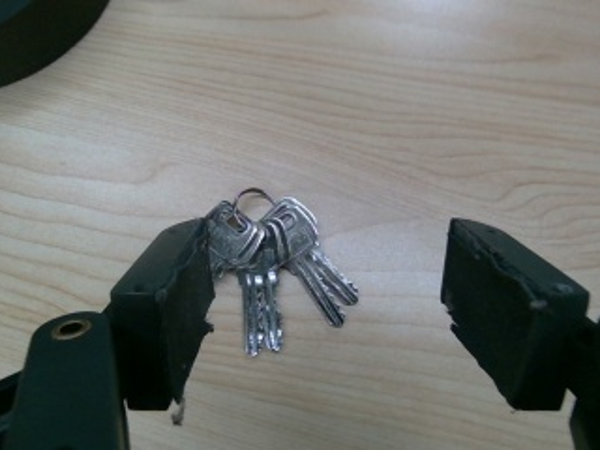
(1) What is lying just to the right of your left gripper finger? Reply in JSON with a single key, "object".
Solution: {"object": "bunch of keys on a ring"}
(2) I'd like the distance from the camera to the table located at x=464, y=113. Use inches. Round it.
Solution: 7 in
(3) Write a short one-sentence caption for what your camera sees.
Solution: A bunch of silver keys on a ring lies on a light wood-grain surface between two black gripper fingers.
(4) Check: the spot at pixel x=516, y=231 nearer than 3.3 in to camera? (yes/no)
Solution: no
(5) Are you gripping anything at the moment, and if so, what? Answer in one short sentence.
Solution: No, my gripper is open and there is nothing clamped between its fingers.
